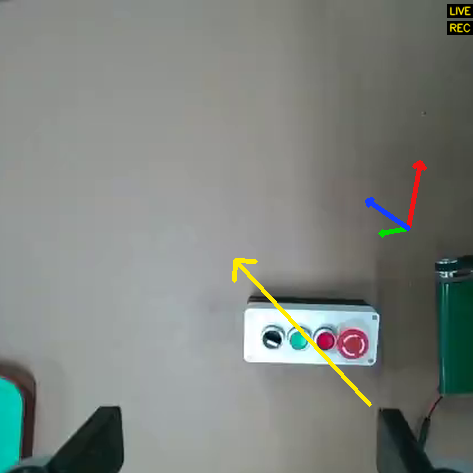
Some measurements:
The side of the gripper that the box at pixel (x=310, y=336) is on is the right.
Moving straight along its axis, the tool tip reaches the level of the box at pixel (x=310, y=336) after 0.382 m.
